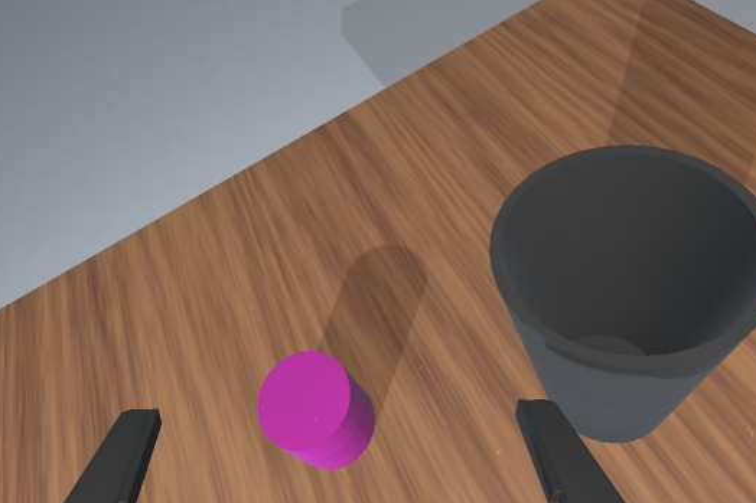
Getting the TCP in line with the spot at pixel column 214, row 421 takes 6.1cm to the left and 12.5cm down.
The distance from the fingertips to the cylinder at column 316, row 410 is 10.5cm.
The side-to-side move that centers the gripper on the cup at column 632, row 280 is 10.6cm to the right.
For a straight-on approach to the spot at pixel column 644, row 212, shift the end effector 9.5cm to the right and 1.7cm up.
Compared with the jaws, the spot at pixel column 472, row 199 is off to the right.
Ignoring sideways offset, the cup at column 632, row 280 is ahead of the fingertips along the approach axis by 7.2cm.
